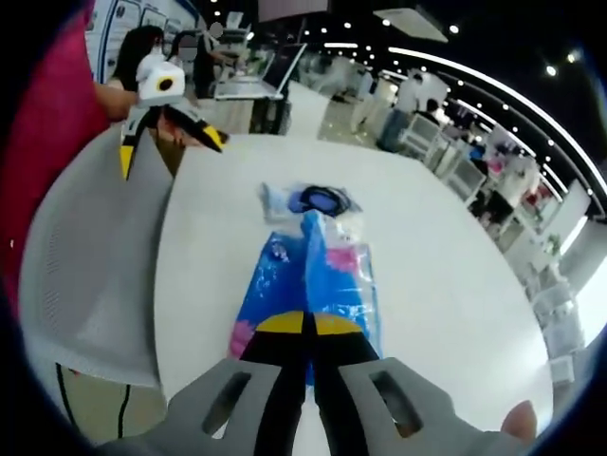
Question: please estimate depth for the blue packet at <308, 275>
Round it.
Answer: 0.12 meters

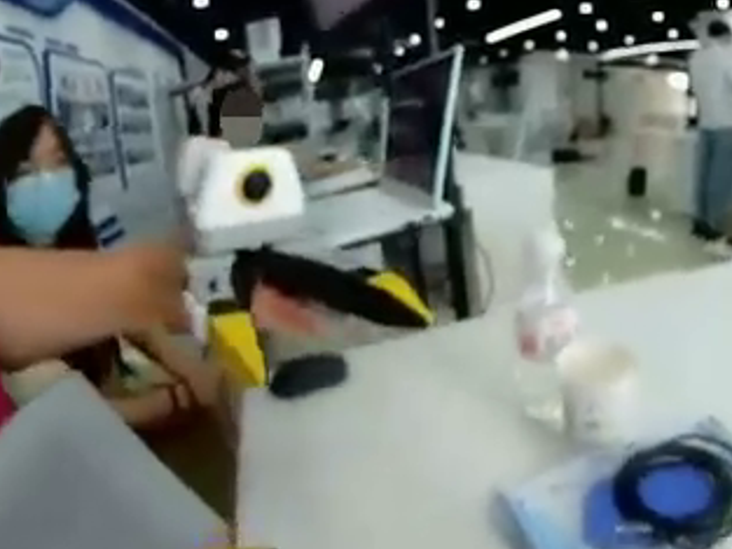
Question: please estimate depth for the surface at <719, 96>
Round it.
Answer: 2.67 meters

